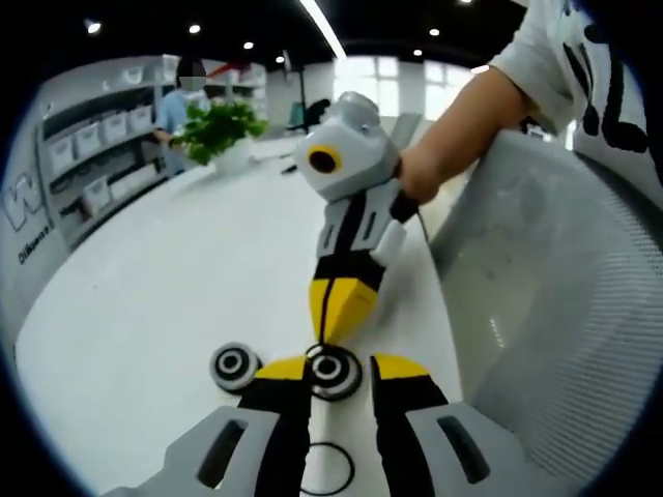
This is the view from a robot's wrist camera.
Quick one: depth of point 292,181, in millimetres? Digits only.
551
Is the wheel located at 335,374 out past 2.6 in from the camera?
yep
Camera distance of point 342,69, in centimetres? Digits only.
340
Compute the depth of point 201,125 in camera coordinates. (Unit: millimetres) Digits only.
552
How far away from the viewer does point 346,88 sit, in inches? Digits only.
143
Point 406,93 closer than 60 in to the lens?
nope
